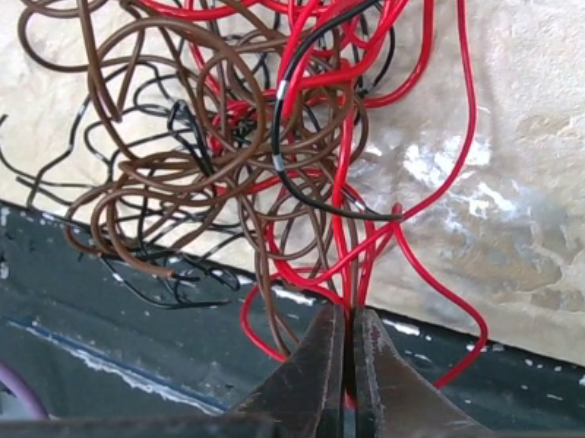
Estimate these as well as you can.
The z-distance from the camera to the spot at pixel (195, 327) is 9.6 inches.
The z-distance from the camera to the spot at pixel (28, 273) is 11.8 inches.
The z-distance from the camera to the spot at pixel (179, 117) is 8.8 inches.
